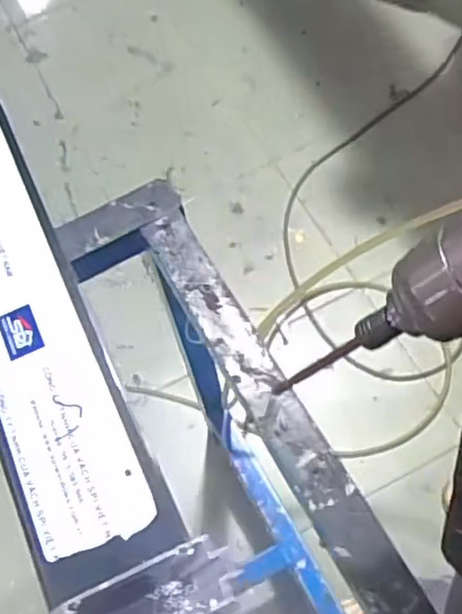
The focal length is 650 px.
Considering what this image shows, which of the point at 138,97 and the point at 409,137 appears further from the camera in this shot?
the point at 138,97

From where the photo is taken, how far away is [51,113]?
5.849 feet

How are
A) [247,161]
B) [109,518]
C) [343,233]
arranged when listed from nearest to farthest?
[109,518], [343,233], [247,161]

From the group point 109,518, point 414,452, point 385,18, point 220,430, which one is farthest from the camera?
point 385,18

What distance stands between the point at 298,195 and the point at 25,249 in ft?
3.702

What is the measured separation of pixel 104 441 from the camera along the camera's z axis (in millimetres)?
476

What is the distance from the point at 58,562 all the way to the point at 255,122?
1.466 meters

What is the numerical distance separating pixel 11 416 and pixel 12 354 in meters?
0.052

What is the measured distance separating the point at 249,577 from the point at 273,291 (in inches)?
25.56

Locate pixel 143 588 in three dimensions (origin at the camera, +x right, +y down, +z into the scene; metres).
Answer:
(-0.060, 0.192, 0.430)

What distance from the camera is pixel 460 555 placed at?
1.480ft

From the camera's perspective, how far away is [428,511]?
4.041 ft

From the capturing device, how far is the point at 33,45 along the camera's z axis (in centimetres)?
187.5

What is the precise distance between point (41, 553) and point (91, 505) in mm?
47

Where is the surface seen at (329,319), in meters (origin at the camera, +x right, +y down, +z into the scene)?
(0.216, 0.030, 1.452)

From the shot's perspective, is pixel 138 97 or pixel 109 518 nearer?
pixel 109 518

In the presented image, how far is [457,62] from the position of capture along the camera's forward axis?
1612 millimetres

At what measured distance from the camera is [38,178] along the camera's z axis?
1.709m

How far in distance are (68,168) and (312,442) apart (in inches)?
53.57

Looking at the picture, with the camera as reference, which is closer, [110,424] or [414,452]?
[110,424]

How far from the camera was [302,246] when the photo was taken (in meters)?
1.539

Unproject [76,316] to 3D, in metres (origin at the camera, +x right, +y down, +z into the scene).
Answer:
(-0.123, 0.008, 0.516)

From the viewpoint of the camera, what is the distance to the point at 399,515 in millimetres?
1226
